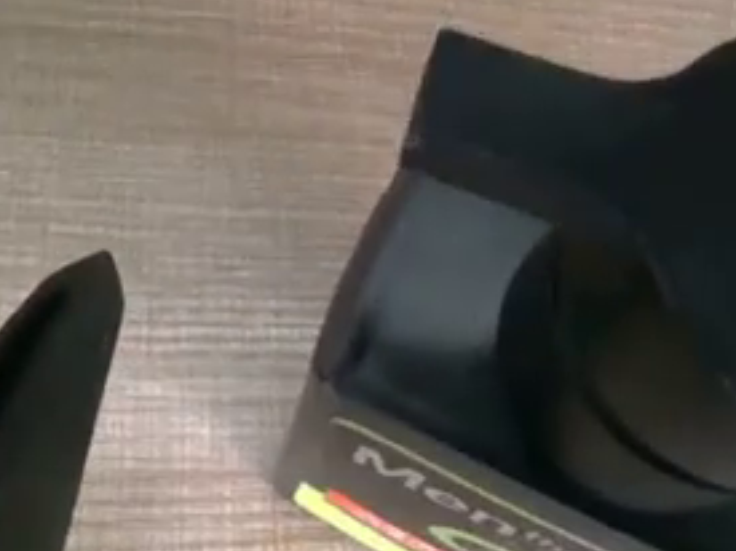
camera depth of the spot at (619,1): 24.8cm
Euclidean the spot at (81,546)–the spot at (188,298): 5.7cm
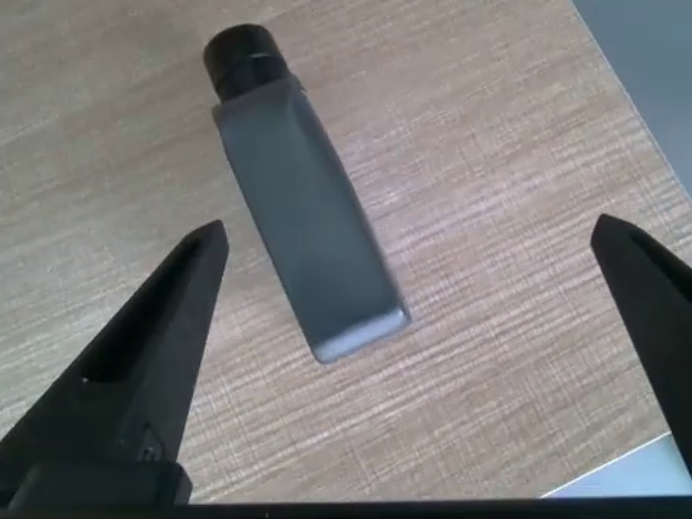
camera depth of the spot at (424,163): 22.9cm
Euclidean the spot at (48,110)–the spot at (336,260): 18.6cm
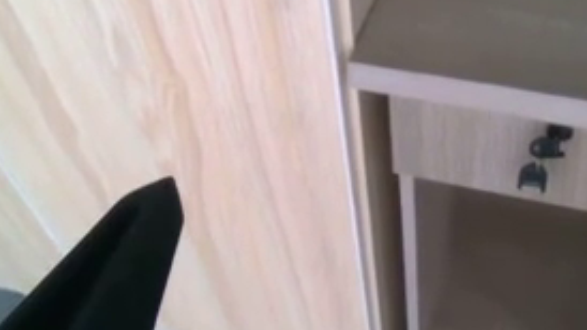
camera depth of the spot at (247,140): 66.5cm
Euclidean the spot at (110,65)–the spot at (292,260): 29.3cm
